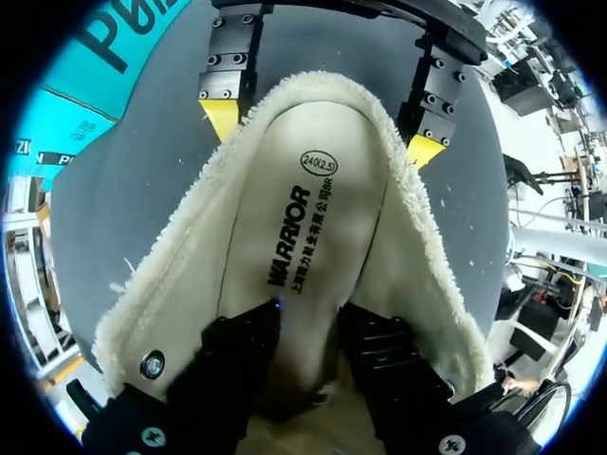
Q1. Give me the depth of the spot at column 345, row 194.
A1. 8.9 cm.

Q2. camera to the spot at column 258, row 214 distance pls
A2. 9.0 cm.

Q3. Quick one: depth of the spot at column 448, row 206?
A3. 11.9 cm.

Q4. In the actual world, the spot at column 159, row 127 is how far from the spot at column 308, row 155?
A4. 12.7 cm.

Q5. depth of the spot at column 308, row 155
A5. 8.5 cm.

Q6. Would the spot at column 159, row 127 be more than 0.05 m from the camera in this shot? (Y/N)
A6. Y.

